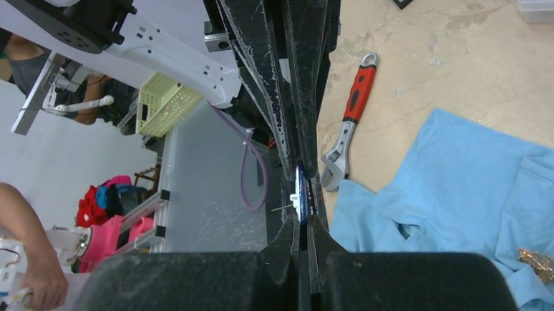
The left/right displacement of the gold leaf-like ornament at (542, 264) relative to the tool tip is 220 millimetres right.
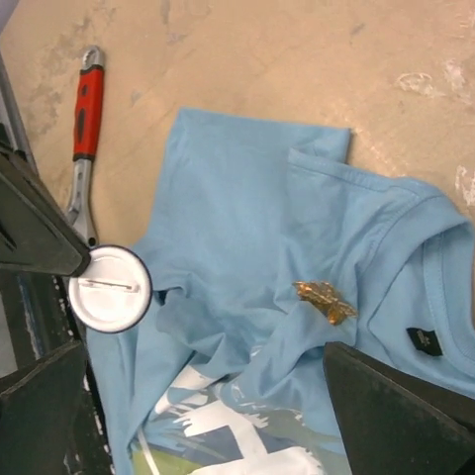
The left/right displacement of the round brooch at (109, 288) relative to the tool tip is 47 millimetres left.
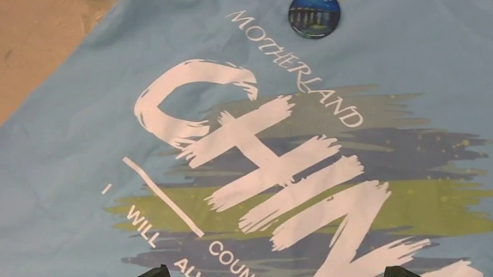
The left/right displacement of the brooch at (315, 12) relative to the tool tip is 33 millimetres right.
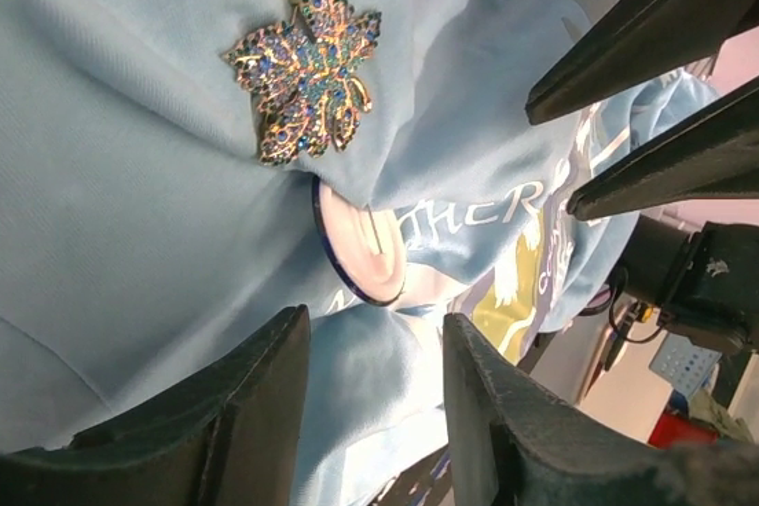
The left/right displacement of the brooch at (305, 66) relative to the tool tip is 14 millimetres left.
